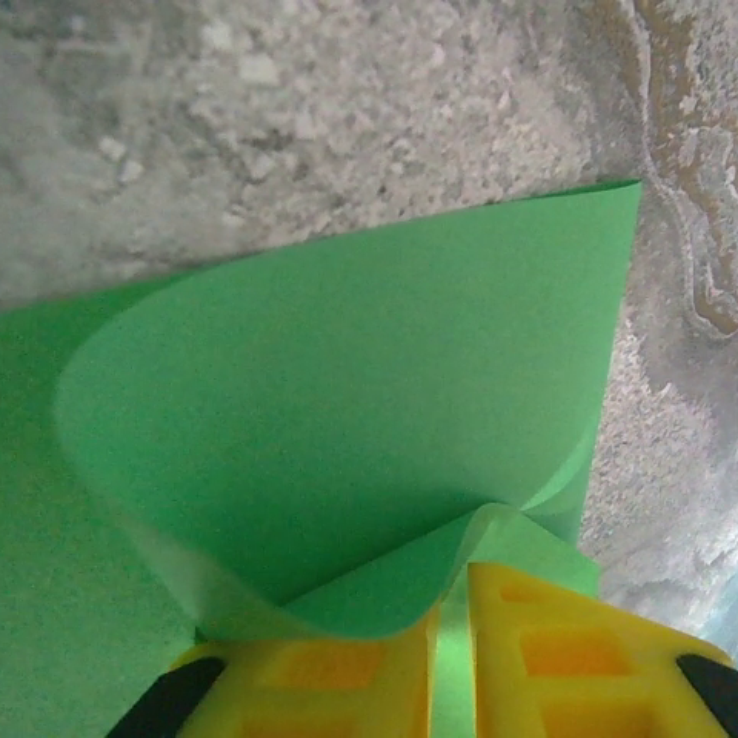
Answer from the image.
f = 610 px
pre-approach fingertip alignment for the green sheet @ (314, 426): left 1.4 cm, up 3.8 cm
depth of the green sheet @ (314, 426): 6.6 cm
